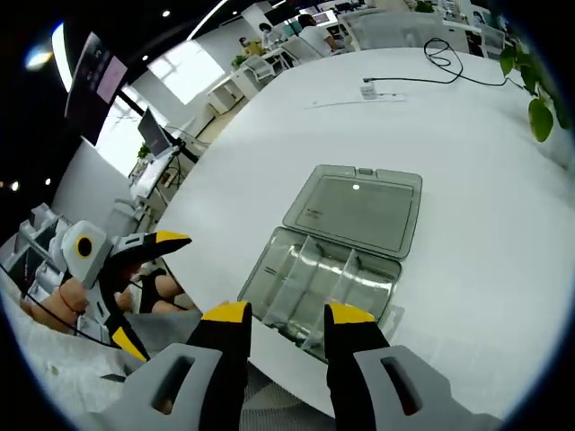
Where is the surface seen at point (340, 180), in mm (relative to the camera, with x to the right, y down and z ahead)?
(76, -58, 265)

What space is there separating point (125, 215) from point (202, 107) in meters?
3.59

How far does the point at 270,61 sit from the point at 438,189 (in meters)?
3.61

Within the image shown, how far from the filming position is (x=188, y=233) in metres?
0.47

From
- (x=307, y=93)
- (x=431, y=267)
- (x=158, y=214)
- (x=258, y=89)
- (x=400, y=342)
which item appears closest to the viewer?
(x=400, y=342)

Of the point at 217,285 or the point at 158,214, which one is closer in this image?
the point at 217,285

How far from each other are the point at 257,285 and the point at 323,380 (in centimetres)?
15.3

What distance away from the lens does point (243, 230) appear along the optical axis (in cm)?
35.6

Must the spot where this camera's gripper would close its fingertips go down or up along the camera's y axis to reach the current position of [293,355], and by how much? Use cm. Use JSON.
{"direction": "down", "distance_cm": 10.9}

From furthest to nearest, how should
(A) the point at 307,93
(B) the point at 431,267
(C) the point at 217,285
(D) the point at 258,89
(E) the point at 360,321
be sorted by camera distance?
(D) the point at 258,89, (A) the point at 307,93, (C) the point at 217,285, (B) the point at 431,267, (E) the point at 360,321

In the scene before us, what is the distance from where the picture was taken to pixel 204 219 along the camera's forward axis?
45.3cm

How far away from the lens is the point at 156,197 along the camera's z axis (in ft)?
7.11

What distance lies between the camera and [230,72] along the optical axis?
4100mm

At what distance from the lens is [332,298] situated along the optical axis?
173 millimetres

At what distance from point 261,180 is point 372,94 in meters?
0.34

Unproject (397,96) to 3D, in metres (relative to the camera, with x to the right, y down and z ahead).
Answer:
(0.263, -0.297, 0.330)

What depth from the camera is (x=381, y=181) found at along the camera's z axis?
0.23 m

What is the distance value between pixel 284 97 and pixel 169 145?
53.3cm

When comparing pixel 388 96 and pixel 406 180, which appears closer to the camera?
pixel 406 180

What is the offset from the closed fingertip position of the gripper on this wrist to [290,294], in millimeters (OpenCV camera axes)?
(-1, 27, 88)

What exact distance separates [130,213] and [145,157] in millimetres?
1009

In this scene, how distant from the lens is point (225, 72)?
13.137 feet

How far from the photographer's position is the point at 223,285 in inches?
12.22

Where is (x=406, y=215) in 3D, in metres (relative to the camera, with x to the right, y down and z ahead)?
(0.137, -0.004, 0.190)

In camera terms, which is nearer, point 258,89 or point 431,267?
point 431,267

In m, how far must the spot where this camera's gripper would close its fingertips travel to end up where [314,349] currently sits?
0.08

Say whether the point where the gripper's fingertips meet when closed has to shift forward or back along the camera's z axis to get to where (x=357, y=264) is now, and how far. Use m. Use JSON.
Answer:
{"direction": "forward", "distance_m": 0.082}
